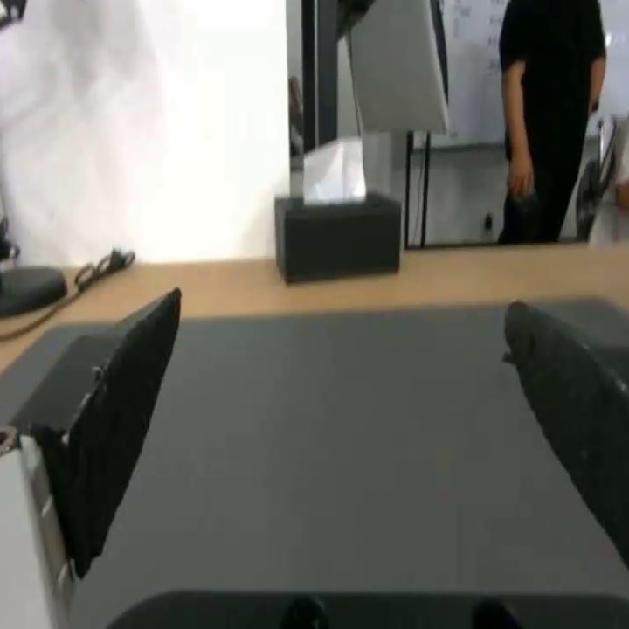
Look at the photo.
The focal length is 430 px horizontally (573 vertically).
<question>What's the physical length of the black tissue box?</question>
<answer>209 millimetres.</answer>
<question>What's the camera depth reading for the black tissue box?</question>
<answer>705 millimetres.</answer>
